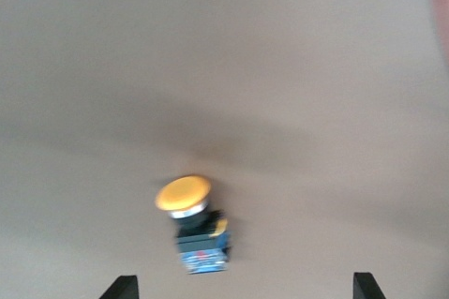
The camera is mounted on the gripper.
**Question:** What movement along the gripper's own three axes takes its tips to the yellow button located at x=186, y=192? (in centimetres)
**Answer:** 5.5 centimeters left, 1.6 centimeters up, 11.6 centimeters forward.

